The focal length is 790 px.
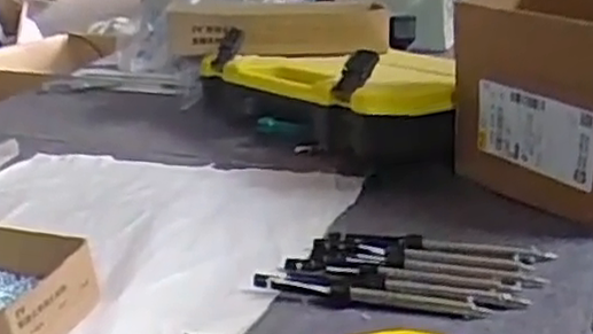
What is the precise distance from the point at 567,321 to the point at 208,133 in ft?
1.903

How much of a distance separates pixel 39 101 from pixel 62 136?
176 mm

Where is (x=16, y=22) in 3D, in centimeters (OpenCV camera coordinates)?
(-87.8, -45.3, 248.1)

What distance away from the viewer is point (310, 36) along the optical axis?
1.070 m

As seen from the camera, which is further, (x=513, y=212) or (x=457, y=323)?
(x=513, y=212)

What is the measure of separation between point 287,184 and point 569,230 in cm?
30.0

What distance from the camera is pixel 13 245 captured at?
0.705m

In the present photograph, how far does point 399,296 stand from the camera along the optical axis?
2.039ft

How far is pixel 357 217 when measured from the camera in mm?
759

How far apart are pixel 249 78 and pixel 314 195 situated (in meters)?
0.207

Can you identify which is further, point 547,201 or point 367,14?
point 367,14

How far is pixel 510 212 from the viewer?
0.741 m

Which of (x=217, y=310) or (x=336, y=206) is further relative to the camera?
(x=336, y=206)

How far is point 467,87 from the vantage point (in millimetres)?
788

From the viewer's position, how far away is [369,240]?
27.66 inches

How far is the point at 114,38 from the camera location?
2.220 m

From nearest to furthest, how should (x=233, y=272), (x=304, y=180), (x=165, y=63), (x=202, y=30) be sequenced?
(x=233, y=272), (x=304, y=180), (x=202, y=30), (x=165, y=63)

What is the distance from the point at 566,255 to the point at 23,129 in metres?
0.761

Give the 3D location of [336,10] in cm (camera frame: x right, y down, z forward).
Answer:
(5.6, -21.6, 109.1)

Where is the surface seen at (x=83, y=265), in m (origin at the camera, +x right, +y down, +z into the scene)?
(-0.173, 0.080, 0.640)

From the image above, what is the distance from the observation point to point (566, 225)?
0.709 m

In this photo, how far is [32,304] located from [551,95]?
462 mm

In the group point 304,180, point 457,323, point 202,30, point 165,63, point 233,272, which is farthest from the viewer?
point 165,63
